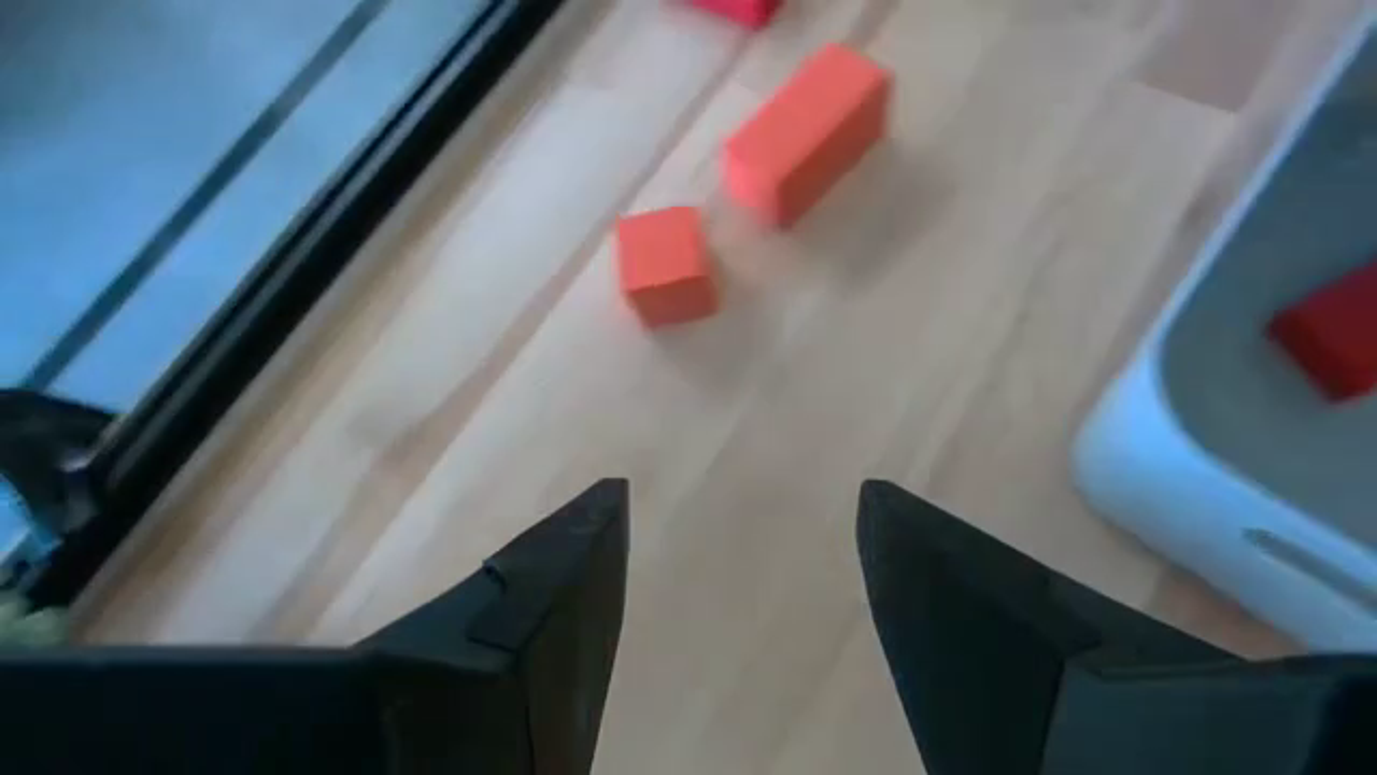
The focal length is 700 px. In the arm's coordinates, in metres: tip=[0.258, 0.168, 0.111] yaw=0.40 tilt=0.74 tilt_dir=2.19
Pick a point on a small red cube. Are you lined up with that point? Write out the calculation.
Small red cube: at (665, 263)
Going straight down, the gripper lands at: (805, 590)
Gap right in the picture ≈ -0.038 m
Gap up in the picture ≈ 0.105 m
Picture right, in the arm's axes = (cos(yaw), sin(yaw)) = (cos(0.40), sin(0.40)) = (0.921, 0.389)
Picture up, in the arm's axes = (-sin(yaw), cos(yaw)) = (-0.389, 0.921)
Move = gap right · picture right + gap up · picture up = -0.038 · (0.921, 0.389) + 0.105 · (-0.389, 0.921) = (-0.076, 0.082) m
Goal = tip + move = (0.258, 0.168) + (-0.076, 0.082) = (0.182, 0.250) m
Length of the move = √((-0.076)² + 0.082²) = 0.112 m
Lined up (within 0.02 m)? 0.112 ≥ 0.02, so no
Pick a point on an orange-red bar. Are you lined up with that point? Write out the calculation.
Orange-red bar: at (807, 134)
Going straight down, the gripper lands at: (805, 590)
Gap right in the picture ≈ 0.012 m
Gap up in the picture ≈ 0.152 m
Picture right, in the arm's axes = (cos(yaw), sin(yaw)) = (cos(0.40), sin(0.40)) = (0.921, 0.389)
Picture up, in the arm's axes = (-sin(yaw), cos(yaw)) = (-0.389, 0.921)
Move = gap right · picture right + gap up · picture up = 0.012 · (0.921, 0.389) + 0.152 · (-0.389, 0.921) = (-0.048, 0.145) m
Goal = tip + move = (0.258, 0.168) + (-0.048, 0.145) = (0.210, 0.313) m
Length of the move = √((-0.048)² + 0.145²) = 0.153 m
Lined up (within 0.02 m)? 0.153 ≥ 0.02, so no
